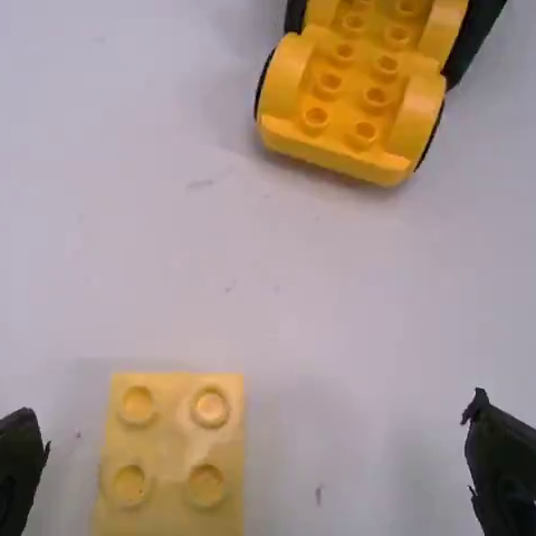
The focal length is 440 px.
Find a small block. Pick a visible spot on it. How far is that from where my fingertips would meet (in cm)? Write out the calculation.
Where the fingertips would meet: pixel (255, 430), depth ≈ 9.5 cm
Small block: pixel (170, 446), depth ≈ 9.7 cm
Forward = object depth − fingertip depth = 9.7 − 9.5 = 0.2 cm
Right of the fingertips ≈ -1.9 cm
Down from the fingertips ≈ 0.4 cm
Straight-line distance = √(forward² + right² + down²) = √(0.2² + (-1.9)² + 0.4²) = 2.0 cm
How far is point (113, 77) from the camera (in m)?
0.177
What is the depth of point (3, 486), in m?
0.082
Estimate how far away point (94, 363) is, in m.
0.125
